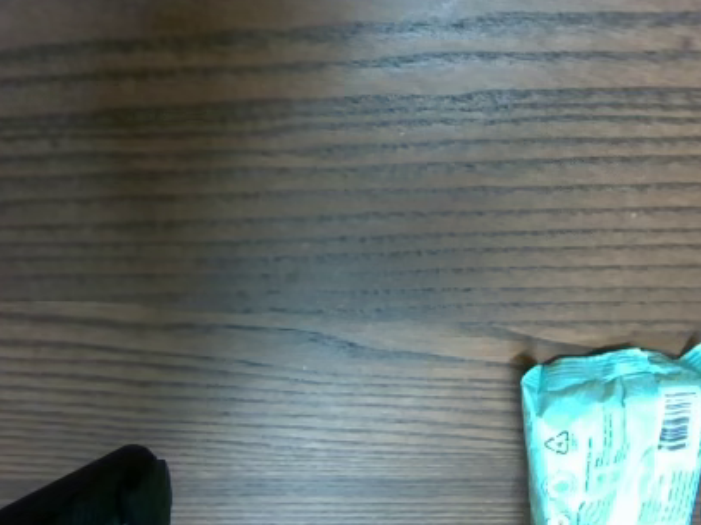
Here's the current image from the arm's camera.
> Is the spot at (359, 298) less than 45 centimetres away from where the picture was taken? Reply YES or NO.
YES.
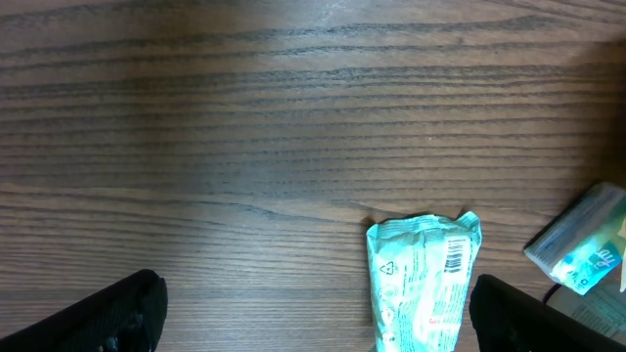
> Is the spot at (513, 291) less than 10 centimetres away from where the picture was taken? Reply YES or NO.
YES.
